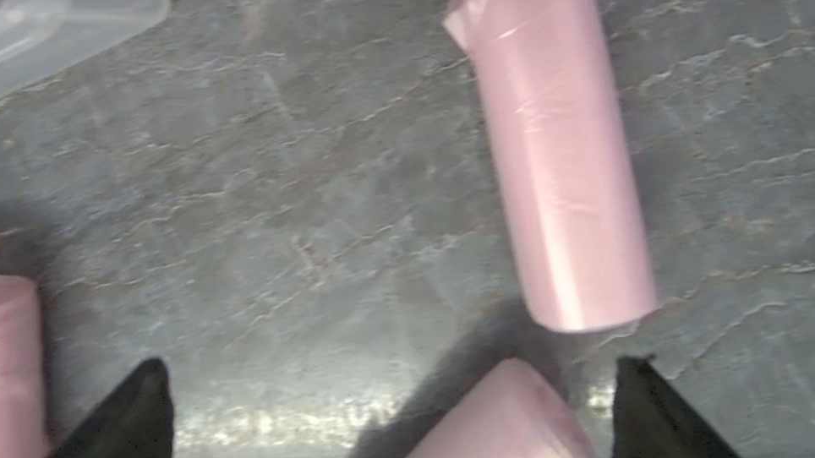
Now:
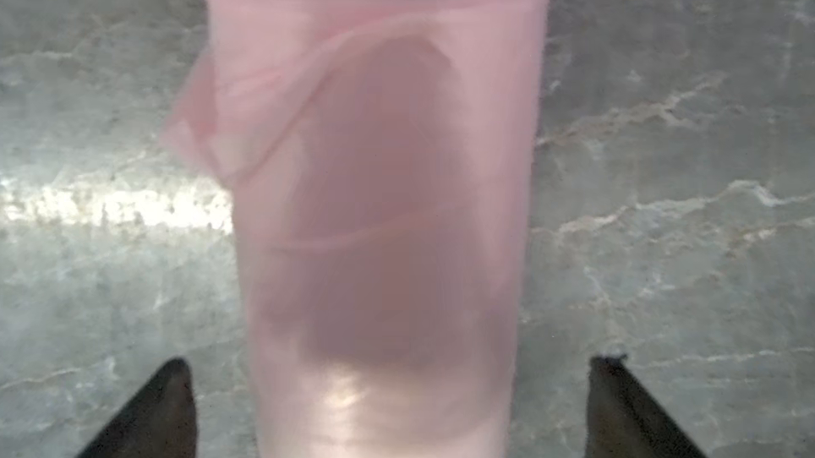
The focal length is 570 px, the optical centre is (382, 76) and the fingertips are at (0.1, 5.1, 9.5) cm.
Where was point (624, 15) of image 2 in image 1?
out of view
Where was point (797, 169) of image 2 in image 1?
[766, 22]
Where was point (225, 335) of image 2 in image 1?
[467, 189]
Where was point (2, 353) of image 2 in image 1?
[352, 220]
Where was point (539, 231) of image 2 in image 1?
[629, 87]
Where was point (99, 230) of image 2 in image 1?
[400, 131]
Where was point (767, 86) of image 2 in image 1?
out of view
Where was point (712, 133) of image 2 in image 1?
[706, 12]
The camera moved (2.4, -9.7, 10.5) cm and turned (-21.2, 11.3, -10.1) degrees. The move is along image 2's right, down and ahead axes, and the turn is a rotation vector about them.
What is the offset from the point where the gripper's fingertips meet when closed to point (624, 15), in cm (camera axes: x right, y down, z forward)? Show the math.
Same point in image 1: out of view, so can't triangulate
Depth ≈ 10.6 cm
Right of the camera = (x - centre x) × depth / focal length = (624 - 382) × 10.6 / 570 = 4.5 cm
Down from the camera = (y - centre y) × depth / focal length = (15 - 76) × 10.6 / 570 = -1.1 cm
From the fingertips = (right, down, depth) - fingertips = (4.5, -1.1, 10.6) - (0.1, 5.1, 9.5) = (4.4, -6.2, 1.1) cm
Between the fingers? no
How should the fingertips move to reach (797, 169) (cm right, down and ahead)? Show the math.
Same point in image 1: (766, 22)
Lens distortion: small
Corrected for the turn = (766, 22) rotated by (21.2, -11.3, 10.1) degrees = (665, -129)
Disparity in y = -129 - 169 = -298 px
Pixels from centre = -129 - 76 = -205 px
Depth = (focal length × move down - pixels from centre × move ahead) / disparity = (570 × (-9.7) - (-205) × 10.5) / (-298) = (-5529 - (-2152.5)) / (-298) = -3376.5 / (-298) = 11.3 cm
Right of the camera = (x - centre x) × depth / focal length = (797 - 382) × 11.3 / 570 = 8.2 cm
Down from the camera = (y - centre y) × depth / focal length = (169 - 76) × 11.3 / 570 = 1.8 cm
From the fingertips = (right, down, depth) - fingertips = (8.2, 1.8, 11.3) - (0.1, 5.1, 9.5) = (8.1, -3.3, 1.8) cm
Between the fingers? no
